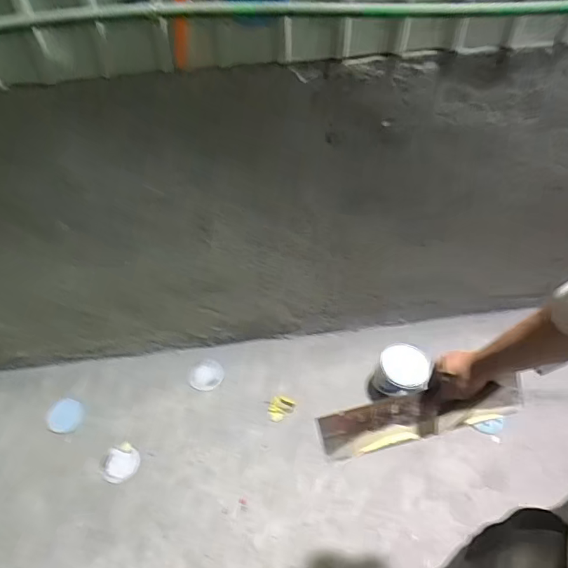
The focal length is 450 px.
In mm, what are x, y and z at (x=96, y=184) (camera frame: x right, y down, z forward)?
(-420, -222, 1004)

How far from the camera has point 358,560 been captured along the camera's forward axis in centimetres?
120.0

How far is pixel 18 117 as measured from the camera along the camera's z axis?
87.2 cm

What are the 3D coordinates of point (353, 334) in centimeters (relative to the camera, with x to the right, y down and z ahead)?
(25.3, 18.7, 166.4)

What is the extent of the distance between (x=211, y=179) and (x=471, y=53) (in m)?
0.618

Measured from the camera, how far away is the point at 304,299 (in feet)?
4.894

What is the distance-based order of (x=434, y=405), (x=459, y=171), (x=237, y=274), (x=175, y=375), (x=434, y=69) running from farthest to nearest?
(x=175, y=375)
(x=237, y=274)
(x=459, y=171)
(x=434, y=69)
(x=434, y=405)

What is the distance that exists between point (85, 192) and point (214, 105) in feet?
1.192

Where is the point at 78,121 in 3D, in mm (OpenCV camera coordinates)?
(-402, -315, 877)

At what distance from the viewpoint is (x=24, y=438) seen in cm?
140.5

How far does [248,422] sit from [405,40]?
1118 millimetres

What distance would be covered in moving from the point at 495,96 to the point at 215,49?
654mm

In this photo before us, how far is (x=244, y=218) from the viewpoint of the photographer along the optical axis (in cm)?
117.5

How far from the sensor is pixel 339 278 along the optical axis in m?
1.434

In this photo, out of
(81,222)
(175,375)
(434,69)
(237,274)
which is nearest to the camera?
(434,69)

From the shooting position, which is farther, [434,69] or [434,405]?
[434,69]

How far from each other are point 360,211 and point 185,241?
49.1cm

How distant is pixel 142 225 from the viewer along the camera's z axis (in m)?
1.138

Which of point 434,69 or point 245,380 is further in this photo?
point 245,380

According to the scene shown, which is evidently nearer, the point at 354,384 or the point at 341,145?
the point at 341,145

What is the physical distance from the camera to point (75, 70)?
829 millimetres

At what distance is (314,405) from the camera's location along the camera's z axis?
1495 mm

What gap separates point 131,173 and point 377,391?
0.971 m
